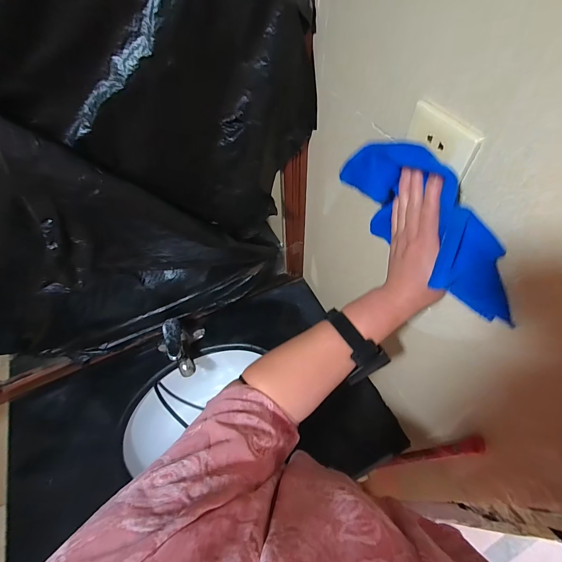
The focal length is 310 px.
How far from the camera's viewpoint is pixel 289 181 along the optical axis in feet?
2.159

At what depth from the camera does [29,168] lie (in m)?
0.408

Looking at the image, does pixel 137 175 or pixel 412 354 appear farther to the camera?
pixel 412 354

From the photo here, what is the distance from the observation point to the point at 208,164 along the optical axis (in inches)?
21.09

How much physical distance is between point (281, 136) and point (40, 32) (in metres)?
0.345

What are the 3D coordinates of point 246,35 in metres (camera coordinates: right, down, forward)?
(-0.046, -0.330, 0.417)

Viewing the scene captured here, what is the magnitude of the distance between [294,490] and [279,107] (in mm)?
527

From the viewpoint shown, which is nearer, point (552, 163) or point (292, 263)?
point (552, 163)

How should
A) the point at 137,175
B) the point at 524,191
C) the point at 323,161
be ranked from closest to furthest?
the point at 524,191
the point at 137,175
the point at 323,161

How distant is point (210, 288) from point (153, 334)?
201mm

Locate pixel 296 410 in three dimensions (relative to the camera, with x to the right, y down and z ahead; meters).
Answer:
(0.018, 0.154, 0.369)

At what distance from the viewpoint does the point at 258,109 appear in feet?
1.640

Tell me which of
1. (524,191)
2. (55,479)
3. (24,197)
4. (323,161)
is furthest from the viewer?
(55,479)

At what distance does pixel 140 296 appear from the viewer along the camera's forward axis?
0.716m

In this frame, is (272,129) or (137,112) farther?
(272,129)

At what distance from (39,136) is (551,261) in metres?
0.588

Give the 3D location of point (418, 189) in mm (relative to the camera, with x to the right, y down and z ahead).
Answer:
(157, -104, 355)

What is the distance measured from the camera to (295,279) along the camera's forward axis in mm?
945

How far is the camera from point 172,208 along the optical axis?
546mm

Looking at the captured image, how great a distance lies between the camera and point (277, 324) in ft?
2.948

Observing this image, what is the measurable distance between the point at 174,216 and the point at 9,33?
287mm

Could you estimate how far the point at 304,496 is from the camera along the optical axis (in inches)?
10.54

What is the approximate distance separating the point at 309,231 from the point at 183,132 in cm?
39.8
